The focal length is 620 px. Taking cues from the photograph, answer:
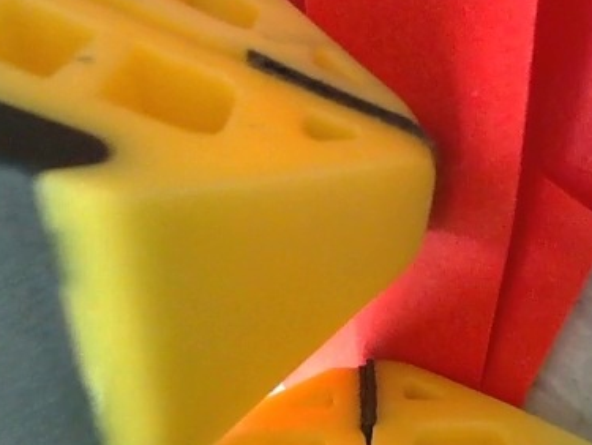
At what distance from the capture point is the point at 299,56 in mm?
66

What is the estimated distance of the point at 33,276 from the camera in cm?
4.4

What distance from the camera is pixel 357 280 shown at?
0.064 metres

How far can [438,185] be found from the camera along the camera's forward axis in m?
0.073

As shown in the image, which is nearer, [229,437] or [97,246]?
[97,246]

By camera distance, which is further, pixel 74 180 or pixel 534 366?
pixel 534 366

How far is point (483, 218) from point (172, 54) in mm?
39

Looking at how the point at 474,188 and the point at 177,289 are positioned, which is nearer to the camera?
the point at 177,289

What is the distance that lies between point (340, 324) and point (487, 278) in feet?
0.066

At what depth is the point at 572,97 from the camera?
0.197 feet

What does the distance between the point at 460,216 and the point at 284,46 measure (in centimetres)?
2.9

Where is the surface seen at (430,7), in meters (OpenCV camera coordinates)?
(0.015, -0.024, 0.066)

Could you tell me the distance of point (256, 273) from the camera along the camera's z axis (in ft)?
0.172

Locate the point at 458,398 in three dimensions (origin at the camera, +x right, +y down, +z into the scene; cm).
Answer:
(2.1, 2.2, 7.8)

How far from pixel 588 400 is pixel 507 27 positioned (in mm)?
45

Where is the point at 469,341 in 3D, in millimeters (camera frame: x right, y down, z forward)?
(22, 15, 79)

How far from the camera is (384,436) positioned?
70 mm

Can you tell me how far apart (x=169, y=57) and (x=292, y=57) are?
1.5 cm

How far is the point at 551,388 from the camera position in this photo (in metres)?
0.075

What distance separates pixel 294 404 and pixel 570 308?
36mm

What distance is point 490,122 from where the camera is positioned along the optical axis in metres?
0.066
